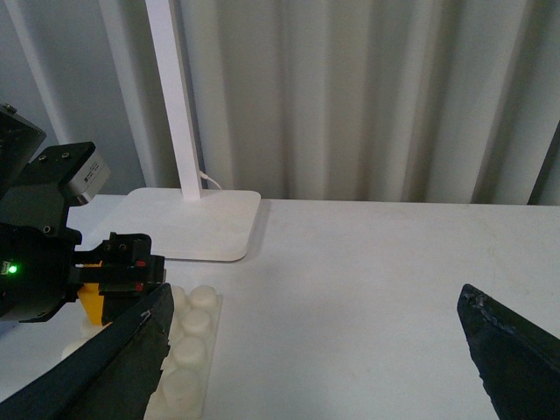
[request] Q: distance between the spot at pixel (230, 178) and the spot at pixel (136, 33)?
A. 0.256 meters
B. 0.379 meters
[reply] A
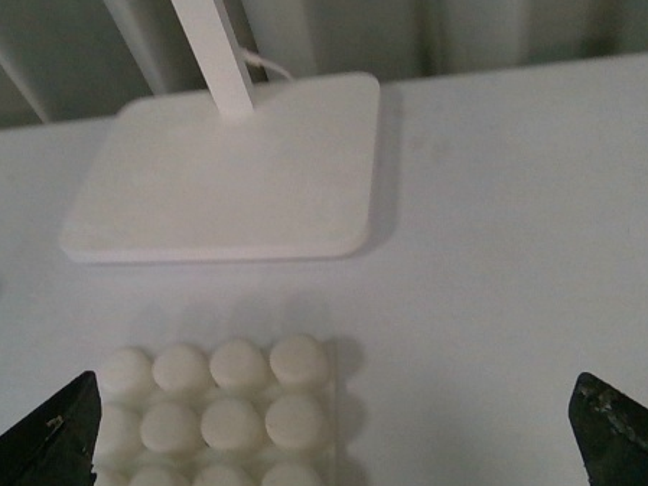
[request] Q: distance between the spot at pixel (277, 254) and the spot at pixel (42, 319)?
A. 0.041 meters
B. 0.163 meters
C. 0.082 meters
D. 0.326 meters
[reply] B
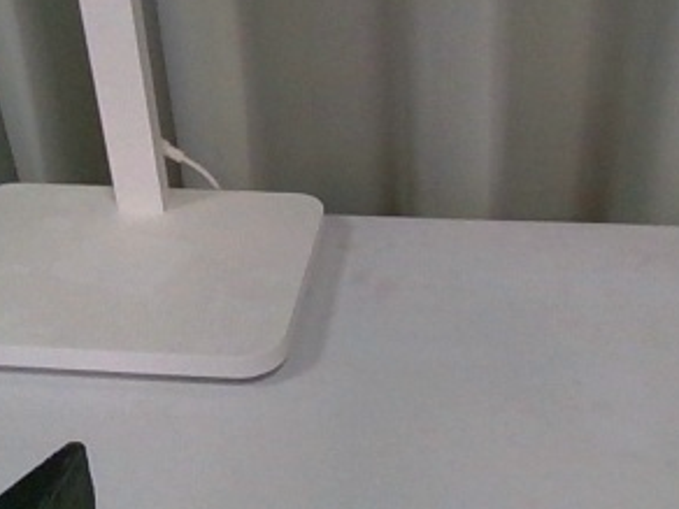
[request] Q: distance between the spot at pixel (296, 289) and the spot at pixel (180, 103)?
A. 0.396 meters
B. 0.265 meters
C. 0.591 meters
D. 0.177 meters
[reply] D
